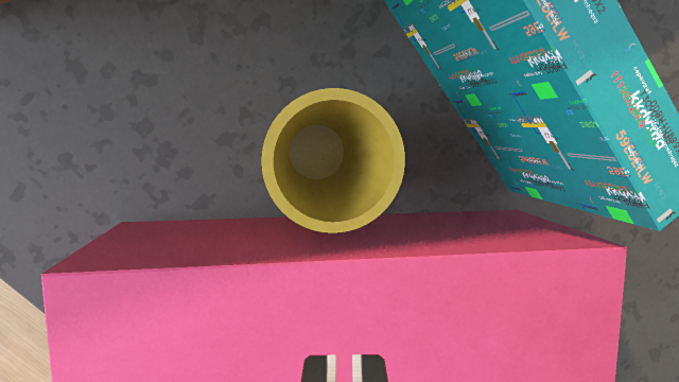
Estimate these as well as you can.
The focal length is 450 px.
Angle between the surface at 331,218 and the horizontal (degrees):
84
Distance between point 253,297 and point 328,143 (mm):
103
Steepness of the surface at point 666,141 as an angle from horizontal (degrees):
0
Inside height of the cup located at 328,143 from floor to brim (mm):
69
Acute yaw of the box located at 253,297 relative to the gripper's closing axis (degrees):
1
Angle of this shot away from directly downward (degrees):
12
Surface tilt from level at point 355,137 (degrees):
82
